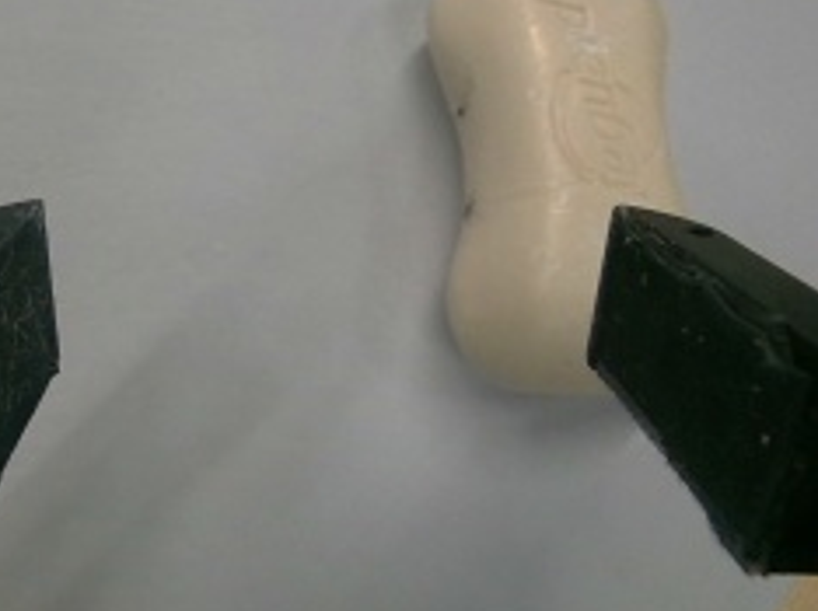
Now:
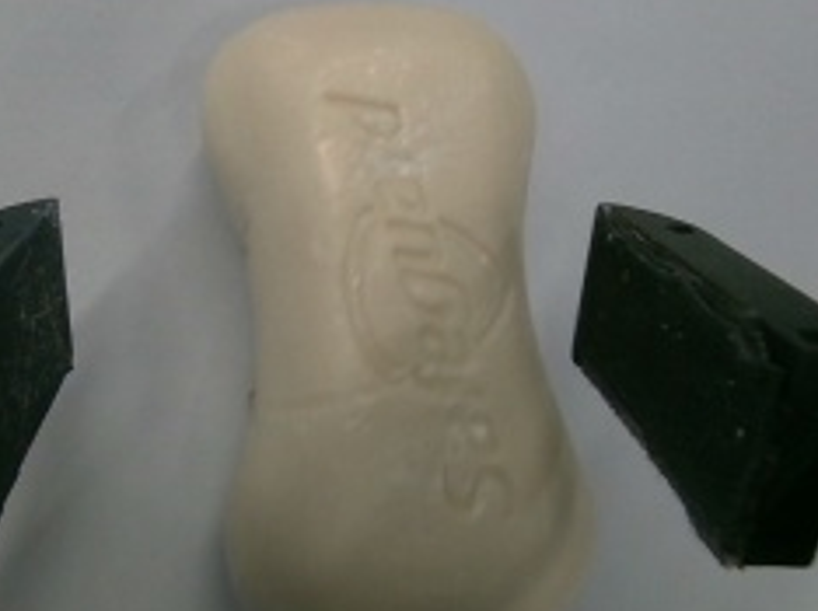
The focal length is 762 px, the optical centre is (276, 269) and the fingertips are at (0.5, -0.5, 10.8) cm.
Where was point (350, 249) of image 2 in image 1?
[555, 95]
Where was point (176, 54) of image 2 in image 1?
out of view
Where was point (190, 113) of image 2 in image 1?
[401, 32]
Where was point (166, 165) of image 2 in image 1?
[384, 70]
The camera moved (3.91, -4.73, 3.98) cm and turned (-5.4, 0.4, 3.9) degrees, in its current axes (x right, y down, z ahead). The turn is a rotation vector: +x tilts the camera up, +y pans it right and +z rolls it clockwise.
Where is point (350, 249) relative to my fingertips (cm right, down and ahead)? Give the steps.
In image 1: (555, 95)
Lens distortion: small
Without the rotation = (555, 95) rotated by (5.4, -0.4, -3.9) degrees = (541, -1)
Disparity in y = -1 - 249 = -250 px
Pixels from centre = -1 - 269 = -270 px
Depth = (focal length × move down - pixels from centre × move ahead) / disparity = (762 × (-4.73) - (-270) × 3.98) / (-250) = (-3604.26 - (-1074.6)) / (-250) = -2529.66 / (-250) = 10.1 cm
Right of the camera = (x - centre x) × depth / focal length = (350 - 276) × 10.1 / 762 = 1.0 cm
Down from the camera = (y - centre y) × depth / focal length = (249 - 269) × 10.1 / 762 = -0.3 cm
From the fingertips = (right, down, depth) - fingertips = (1.0, -0.3, 10.1) - (0.5, -0.5, 10.8) = (0.5, 0.2, -0.7) cm
Between the fingers? yes
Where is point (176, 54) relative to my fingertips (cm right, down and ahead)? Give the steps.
In image 1: out of view, so can't triangulate
Depth by eye ≈ 13.6 cm
Right of the camera = (x - centre x) × depth / focal length = (176 - 276) × 13.6 / 762 = -1.8 cm
Down from the camera = (y - centre y) × depth / focal length = (54 - 269) × 13.6 / 762 = -3.8 cm
From the fingertips = (right, down, depth) - fingertips = (-1.8, -3.8, 13.6) - (0.5, -0.5, 10.8) = (-2.3, -3.3, 2.8) cm
Between the fingers? no
